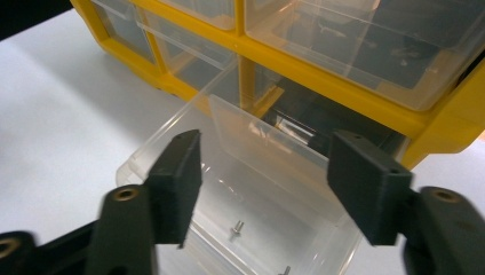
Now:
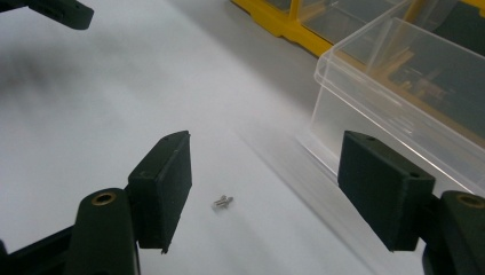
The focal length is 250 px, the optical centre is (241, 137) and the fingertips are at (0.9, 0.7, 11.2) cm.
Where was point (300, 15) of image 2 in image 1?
[170, 67]
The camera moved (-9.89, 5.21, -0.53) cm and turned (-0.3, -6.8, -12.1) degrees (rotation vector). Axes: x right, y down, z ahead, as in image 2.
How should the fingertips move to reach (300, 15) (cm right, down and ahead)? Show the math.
In image 1: (170, 67)
Lens distortion: small
Corrected for the turn = (170, 67) rotated by (0.3, 6.8, 12.1) degrees = (217, 57)
Shift in x = 217 - 300 = -83 px
Pixels from centre = 217 - 241 = -24 px
Depth = (focal length × move right - pixels from centre × move ahead) / shift = (250 × (-9.89) - (-24) × (-0.53)) / (-83) = (-2472.5 - 12.72) / (-83) = -2485.22 / (-83) = 29.9 cm
Right of the camera = (x - centre x) × depth / focal length = (300 - 241) × 29.9 / 250 = 7.1 cm
Down from the camera = (y - centre y) × depth / focal length = (15 - 137) × 29.9 / 250 = -14.6 cm
Offset = (right, down, depth) - fingertips = (7.1, -14.6, 29.9) - (0.9, 0.7, 11.2) = (6.2, -15.3, 18.7) cm
If I closed now, would that point be between the fingertips? no
